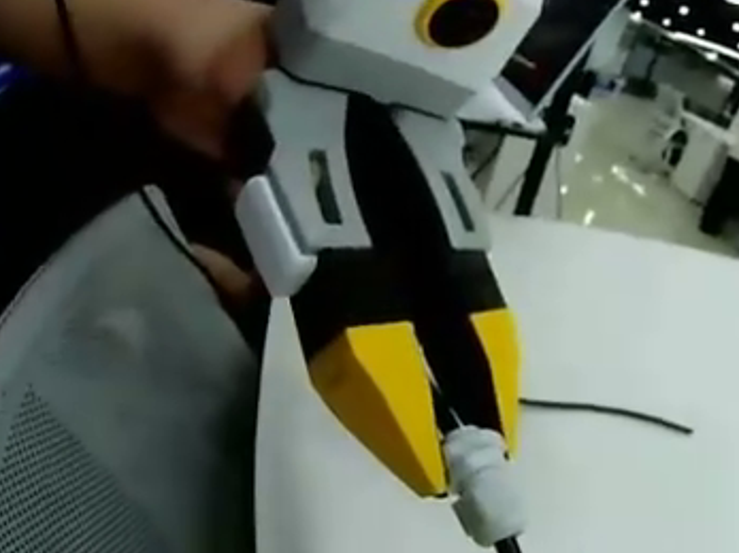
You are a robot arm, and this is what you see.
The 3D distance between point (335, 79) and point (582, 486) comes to 33.0 cm.
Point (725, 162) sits 294.9 cm from the camera.
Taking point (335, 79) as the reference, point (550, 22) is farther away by 51.2 cm.
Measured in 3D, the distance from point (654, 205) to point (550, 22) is 328.2 cm.
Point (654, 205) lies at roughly 320.8 cm from the camera.
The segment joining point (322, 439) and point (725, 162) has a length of 417.4 cm.
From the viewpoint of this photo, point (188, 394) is 32.0 cm away.
